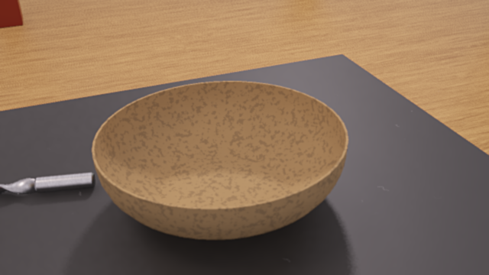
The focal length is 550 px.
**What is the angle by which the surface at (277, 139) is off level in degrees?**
About 34 deg.

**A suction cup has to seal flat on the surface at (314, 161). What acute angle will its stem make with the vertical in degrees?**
About 35 deg.

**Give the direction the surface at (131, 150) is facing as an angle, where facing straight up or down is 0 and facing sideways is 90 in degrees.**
About 46 deg.

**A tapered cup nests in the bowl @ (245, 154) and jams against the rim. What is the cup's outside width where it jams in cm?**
About 13.9 cm.

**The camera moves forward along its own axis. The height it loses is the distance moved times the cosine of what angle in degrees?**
About 60 deg.

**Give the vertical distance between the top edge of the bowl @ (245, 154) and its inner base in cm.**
About 3.9 cm.

